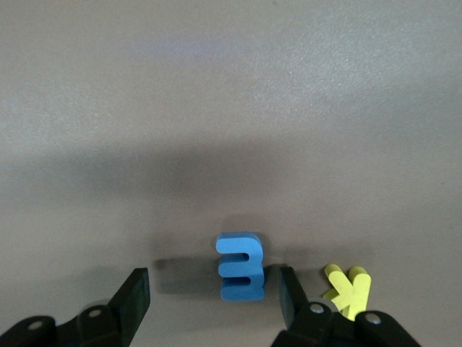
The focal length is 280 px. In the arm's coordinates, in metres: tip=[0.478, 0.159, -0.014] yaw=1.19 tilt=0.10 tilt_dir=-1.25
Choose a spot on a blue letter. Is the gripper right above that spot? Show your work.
Blue letter: at (241, 269)
Where the gripper would land: (214, 276)
Error right in the picture ~ 0.016 m
Error up in the picture ~ 0.013 m
Picture right, in the arm's axes = (cos(yaw), sin(yaw)) = (cos(1.19), sin(1.19)) = (0.372, 0.928)
Picture up, in the arm's axes = (-sin(yaw), cos(yaw)) = (-0.928, 0.372)
Move = error right * picture right + error up * picture up = 0.016 * (0.372, 0.928) + 0.013 * (-0.928, 0.372) = (-0.006, 0.020) m
New position = tip + move = (0.478, 0.159) + (-0.006, 0.020) = (0.472, 0.179) m
Distance to move = sqrt((-0.006)**2 + 0.020**2) = 0.021 m
Lined up (within 0.02 m)? 0.021 >= 0.02, so no
